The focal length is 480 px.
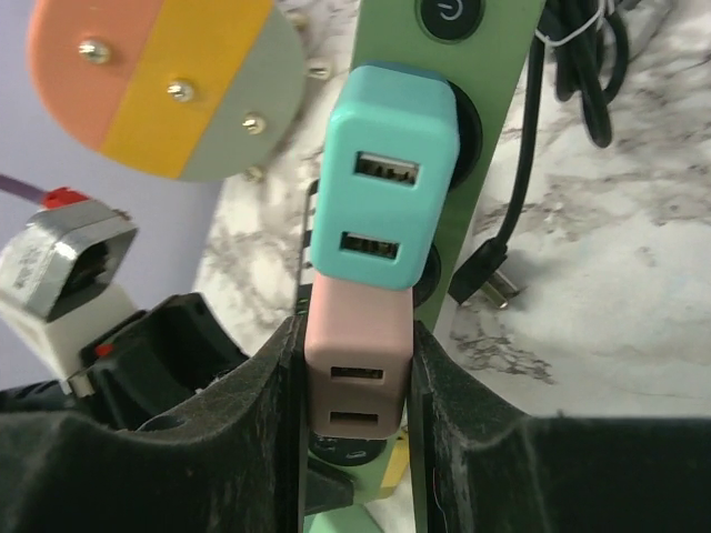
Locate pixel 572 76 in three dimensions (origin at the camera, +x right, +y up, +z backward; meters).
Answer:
(0.122, 0.107, -0.265)

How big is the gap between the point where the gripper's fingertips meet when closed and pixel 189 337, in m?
0.134

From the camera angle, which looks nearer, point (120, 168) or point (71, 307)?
point (71, 307)

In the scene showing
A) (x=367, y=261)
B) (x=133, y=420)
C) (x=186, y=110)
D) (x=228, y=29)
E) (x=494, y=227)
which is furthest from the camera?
(x=186, y=110)

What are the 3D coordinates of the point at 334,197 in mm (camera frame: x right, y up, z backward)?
(-4, 15, -103)

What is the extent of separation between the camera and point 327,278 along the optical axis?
0.122 meters

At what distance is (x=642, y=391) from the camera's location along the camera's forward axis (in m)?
0.223

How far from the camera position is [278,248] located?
0.535 meters

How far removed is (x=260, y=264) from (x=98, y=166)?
0.877ft

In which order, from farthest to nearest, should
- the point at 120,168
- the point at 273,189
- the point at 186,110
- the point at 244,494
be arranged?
the point at 120,168 > the point at 273,189 > the point at 186,110 > the point at 244,494

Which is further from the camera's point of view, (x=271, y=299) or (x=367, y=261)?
(x=271, y=299)

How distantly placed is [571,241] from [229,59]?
357 millimetres

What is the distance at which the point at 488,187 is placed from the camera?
322 mm

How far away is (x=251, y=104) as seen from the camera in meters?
0.500

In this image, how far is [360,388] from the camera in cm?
11.9

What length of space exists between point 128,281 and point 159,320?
0.490m

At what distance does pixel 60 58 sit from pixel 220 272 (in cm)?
30.3

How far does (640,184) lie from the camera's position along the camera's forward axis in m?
0.243

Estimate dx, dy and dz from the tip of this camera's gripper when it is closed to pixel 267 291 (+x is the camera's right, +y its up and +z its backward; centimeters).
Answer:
(-9.8, -0.8, -38.8)

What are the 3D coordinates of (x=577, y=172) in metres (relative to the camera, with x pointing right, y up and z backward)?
(0.128, 0.054, -0.272)

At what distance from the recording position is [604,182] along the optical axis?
258 mm

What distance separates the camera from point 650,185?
0.784ft

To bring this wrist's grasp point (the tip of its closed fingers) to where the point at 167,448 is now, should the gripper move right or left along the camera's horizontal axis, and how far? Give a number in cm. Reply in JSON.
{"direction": "left", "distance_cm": 2.1}

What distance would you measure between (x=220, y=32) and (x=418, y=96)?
1.327ft

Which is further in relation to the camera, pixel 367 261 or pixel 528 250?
pixel 528 250

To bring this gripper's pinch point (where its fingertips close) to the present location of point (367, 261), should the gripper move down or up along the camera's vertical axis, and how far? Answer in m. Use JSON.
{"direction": "up", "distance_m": 0.021}

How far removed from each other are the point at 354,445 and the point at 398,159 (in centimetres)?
15.2
